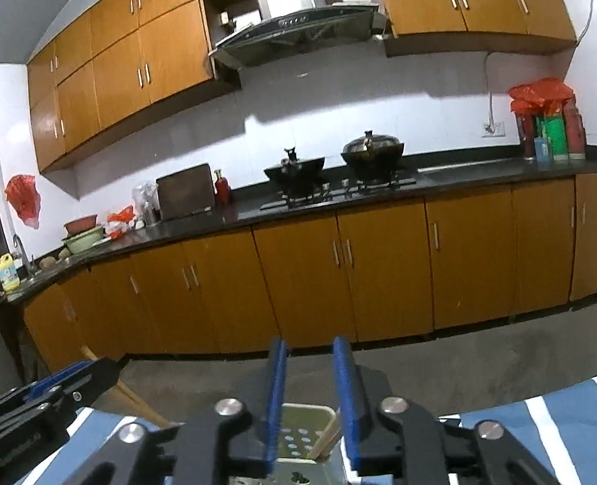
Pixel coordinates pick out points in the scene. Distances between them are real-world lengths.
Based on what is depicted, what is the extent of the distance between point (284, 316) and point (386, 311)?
49.2cm

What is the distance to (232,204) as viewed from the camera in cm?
186.7

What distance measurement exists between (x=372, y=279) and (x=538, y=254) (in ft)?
2.723

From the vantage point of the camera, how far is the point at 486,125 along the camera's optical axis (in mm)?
1568

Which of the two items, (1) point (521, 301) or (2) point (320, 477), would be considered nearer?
(2) point (320, 477)

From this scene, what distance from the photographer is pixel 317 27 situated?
1.316 metres

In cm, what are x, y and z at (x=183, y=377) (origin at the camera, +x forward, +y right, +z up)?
(160.4, -65.3, -74.8)

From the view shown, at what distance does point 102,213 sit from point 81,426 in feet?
7.196

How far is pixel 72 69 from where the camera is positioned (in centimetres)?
153.4

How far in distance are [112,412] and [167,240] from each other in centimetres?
101.5

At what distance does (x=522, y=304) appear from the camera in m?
1.283

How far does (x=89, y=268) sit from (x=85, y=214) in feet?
2.813

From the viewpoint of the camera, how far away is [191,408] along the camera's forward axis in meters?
1.344

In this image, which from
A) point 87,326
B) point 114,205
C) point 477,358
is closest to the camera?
point 477,358

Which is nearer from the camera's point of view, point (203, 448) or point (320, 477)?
point (203, 448)

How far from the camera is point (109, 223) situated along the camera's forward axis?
203.5 centimetres

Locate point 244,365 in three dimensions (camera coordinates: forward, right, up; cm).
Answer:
(162.0, -29.4, -65.9)

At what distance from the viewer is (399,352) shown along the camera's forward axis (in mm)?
1426

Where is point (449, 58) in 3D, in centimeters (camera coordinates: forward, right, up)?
(150.3, 87.1, 110.5)

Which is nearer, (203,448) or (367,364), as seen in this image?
(203,448)

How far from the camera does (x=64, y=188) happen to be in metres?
2.086

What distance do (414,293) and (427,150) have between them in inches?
33.87

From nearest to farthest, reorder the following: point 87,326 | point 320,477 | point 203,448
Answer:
point 203,448 < point 320,477 < point 87,326
